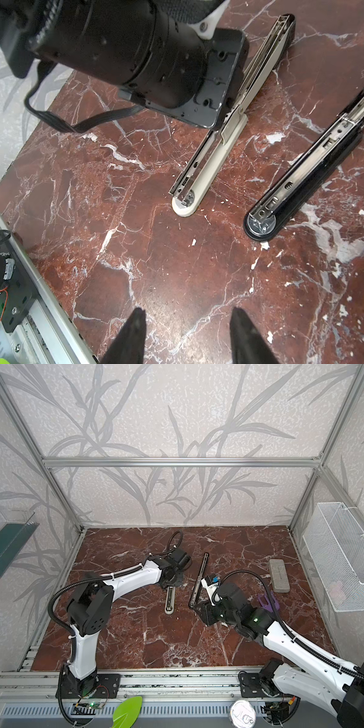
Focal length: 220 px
(1) If I'm the end effector, what's the offset to the black stapler at pixel [351, 132] from my fingertips? No need to be exact. Say it as you would aloud.
Solution: Seventeen centimetres right, four centimetres up and fifteen centimetres forward.
